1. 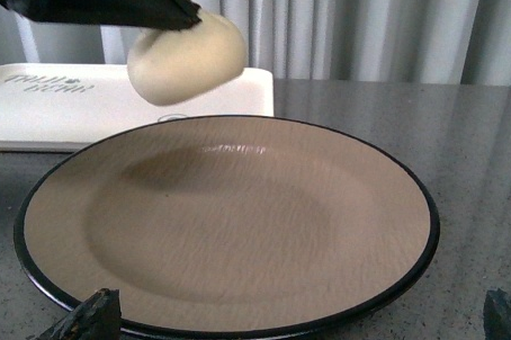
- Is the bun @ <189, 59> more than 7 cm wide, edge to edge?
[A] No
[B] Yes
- A
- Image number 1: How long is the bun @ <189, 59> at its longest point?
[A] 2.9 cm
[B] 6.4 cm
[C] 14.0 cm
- B
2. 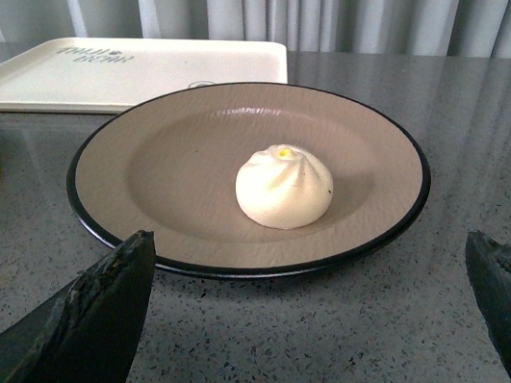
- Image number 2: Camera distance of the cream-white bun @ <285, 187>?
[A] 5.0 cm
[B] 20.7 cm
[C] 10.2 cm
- B
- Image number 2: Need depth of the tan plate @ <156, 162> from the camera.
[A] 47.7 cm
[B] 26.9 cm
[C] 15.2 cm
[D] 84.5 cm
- B
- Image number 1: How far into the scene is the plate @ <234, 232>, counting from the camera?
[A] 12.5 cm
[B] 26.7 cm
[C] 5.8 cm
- B
